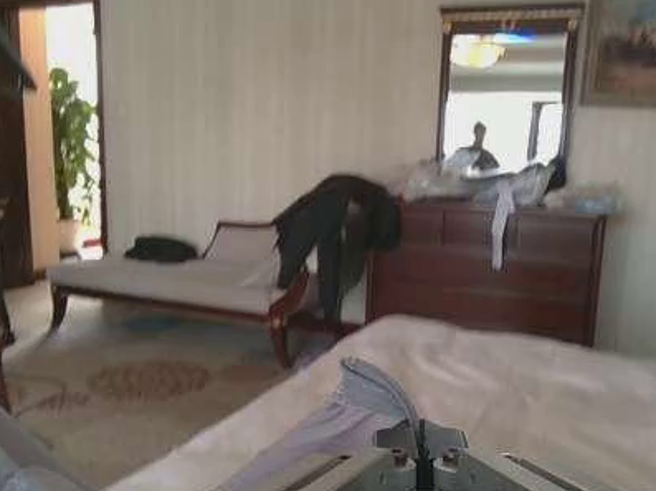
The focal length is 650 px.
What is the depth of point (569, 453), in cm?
105.4
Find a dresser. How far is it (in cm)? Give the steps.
Pixel: (440, 276)
Edge pixels: (375, 255), (598, 280)
Span in pixels = √((598 - 375)² + (280 - 255)²) = 224 px
Actual span ≈ 112.0 cm
Depth = focal length × actual span / span in pixels = 650 × 112.0 / 224 = 325.0 cm
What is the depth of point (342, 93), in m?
3.821
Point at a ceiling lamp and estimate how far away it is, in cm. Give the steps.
Pixel: (473, 50)
Edge pixels: (452, 49), (503, 55)
Span in pixels = √((503 - 452)² + (55 - 49)²) = 51 px
Actual span ≈ 27.5 cm
Depth = focal length × actual span / span in pixels = 650 × 27.5 / 51 = 350.5 cm
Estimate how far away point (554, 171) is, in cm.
329.9
